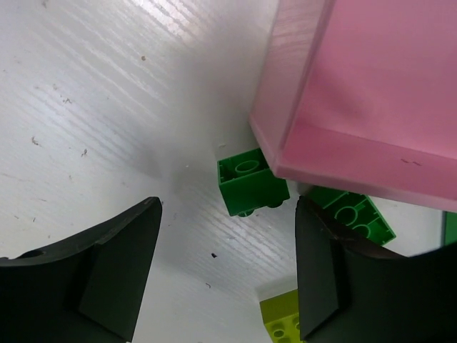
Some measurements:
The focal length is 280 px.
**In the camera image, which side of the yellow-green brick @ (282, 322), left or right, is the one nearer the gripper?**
Left

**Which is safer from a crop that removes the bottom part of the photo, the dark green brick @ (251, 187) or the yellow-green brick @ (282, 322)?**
The dark green brick

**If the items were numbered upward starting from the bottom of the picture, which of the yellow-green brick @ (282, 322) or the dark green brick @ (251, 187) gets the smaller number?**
The yellow-green brick

